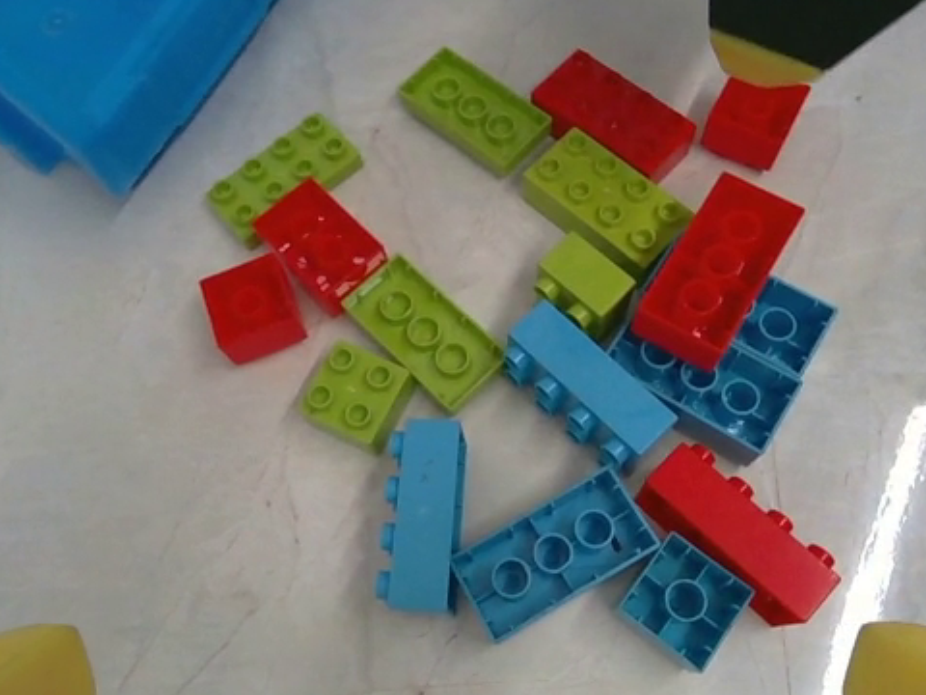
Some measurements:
Vertical direction in the photo, the light blue brick @ [585, 535] to the bright blue plastic bin @ [72, 33]: up.
The side of the image the light blue brick @ [585, 535] must move toward to reach the lime green square brick @ [354, 396] is the left.
The horizontal direction the bright blue plastic bin @ [72, 33] must move in the image to reach the light blue brick @ [585, 535] is right.
